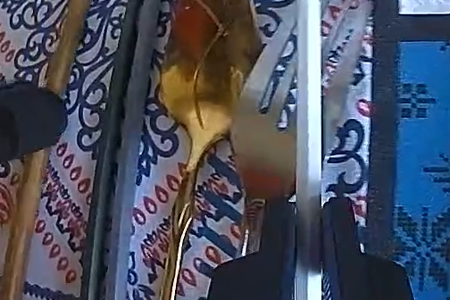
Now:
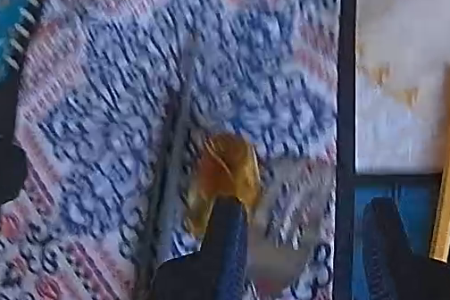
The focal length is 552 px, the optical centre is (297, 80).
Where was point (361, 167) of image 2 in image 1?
[408, 7]
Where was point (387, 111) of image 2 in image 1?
out of view
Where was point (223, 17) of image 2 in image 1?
out of view
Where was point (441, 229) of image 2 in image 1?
out of view
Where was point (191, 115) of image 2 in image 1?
out of view
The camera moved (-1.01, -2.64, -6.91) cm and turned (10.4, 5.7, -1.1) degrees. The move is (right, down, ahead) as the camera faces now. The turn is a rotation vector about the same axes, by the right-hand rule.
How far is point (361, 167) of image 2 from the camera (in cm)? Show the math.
Same point in image 1: (408, 7)
Lens distortion: small
With the camera's turn undone = (408, 7) rotated by (-10.4, -5.7, 1.1) degrees = (351, 110)
Shift in y = 110 - 167 = -57 px
Pixels from centre = 110 - 80 = 30 px
Depth = (focal length × move down - pixels from centre × move ahead) / shift = (552 × (-2.64) - 30 × (-6.91)) / (-57) = (-1457.28 - (-207.3)) / (-57) = -1249.98 / (-57) = 21.9 cm
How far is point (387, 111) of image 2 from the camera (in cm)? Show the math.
Same point in image 1: out of view, so can't triangulate
Depth ≈ 22.1 cm
